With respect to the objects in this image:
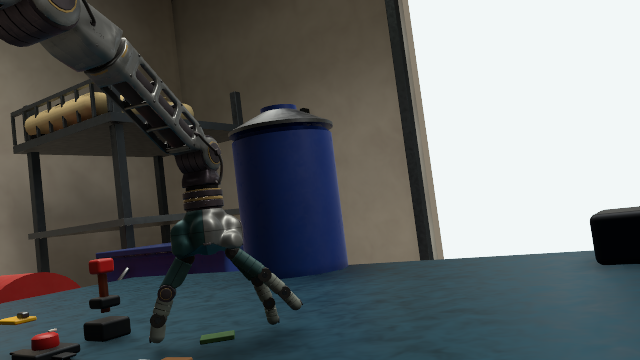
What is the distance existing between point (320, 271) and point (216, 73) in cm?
618.2

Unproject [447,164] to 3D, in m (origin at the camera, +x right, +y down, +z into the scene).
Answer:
(1.458, -0.177, 6.033)

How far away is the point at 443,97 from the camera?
6.05 metres

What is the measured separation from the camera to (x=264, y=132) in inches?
83.28

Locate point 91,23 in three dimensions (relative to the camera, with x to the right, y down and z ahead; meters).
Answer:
(-0.355, -0.243, 0.821)

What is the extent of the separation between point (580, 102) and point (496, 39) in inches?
43.68

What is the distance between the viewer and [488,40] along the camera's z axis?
226.35 inches

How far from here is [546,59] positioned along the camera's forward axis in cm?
542.0

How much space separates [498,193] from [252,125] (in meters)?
4.23

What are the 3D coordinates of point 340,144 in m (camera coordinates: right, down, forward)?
(0.255, -0.442, 6.570)

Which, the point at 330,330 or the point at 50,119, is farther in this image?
the point at 50,119

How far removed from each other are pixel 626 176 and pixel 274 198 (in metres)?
4.28

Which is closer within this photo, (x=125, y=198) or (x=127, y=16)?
(x=125, y=198)

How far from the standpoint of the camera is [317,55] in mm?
6744

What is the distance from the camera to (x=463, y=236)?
19.490ft

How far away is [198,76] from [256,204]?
6288 mm

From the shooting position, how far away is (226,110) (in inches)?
301.56

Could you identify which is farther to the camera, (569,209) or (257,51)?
(257,51)

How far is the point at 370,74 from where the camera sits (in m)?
6.32

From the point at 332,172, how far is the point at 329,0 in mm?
4939

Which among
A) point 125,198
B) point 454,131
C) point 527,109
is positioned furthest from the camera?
point 454,131

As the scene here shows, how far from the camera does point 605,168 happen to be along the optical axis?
513.3cm

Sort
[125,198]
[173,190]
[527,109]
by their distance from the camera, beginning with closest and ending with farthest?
1. [125,198]
2. [527,109]
3. [173,190]
